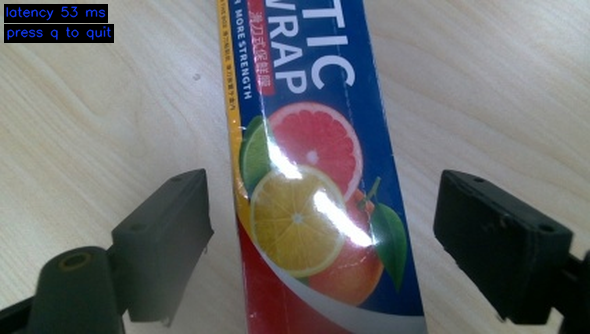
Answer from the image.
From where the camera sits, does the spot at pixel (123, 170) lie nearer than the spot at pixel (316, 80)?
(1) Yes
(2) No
2

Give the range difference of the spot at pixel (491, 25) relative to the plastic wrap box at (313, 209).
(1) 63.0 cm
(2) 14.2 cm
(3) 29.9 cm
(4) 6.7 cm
4

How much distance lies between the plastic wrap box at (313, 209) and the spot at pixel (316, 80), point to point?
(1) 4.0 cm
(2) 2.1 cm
1

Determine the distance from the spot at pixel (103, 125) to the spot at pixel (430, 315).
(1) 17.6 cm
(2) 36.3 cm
1

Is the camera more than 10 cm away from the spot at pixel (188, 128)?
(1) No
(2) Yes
2

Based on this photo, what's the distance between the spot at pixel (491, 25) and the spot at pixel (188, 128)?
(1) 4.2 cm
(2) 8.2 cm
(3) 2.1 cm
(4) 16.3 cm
4

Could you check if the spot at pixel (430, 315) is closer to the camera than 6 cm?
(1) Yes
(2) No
2

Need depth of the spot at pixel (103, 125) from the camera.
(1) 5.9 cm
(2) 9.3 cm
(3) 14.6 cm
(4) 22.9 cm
3

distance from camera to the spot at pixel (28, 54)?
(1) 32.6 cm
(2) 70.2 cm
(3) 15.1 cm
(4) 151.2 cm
3

